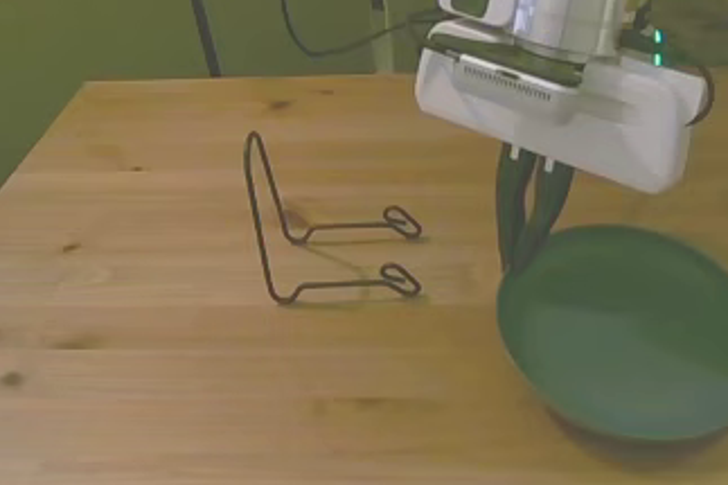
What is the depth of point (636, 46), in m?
0.559
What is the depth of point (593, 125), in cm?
57.1
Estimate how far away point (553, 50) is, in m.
0.562
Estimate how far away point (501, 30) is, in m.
0.586
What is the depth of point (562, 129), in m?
0.583
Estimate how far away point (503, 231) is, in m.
0.631
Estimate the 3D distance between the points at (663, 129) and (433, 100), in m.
0.172
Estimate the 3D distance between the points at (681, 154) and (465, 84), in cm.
15.8
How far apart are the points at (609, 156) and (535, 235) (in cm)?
9.1
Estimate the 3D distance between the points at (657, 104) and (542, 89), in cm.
8.1
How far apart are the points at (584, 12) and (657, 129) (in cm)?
8.6
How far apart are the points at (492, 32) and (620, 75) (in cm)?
9.2
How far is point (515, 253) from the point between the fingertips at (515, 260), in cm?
1.6
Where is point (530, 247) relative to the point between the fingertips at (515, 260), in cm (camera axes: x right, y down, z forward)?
1.1, -1.2, -1.5
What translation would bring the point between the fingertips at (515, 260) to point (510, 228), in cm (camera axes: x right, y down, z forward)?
-0.4, -2.5, -1.7
